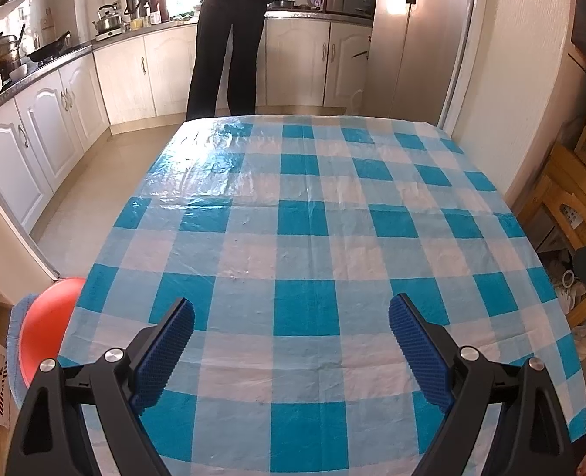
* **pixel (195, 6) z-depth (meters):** 1.35
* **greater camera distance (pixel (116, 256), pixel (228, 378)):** pixel (116, 256)
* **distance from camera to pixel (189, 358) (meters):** 0.19
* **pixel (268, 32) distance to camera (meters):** 1.29
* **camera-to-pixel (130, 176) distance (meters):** 1.29
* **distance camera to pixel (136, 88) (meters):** 1.41
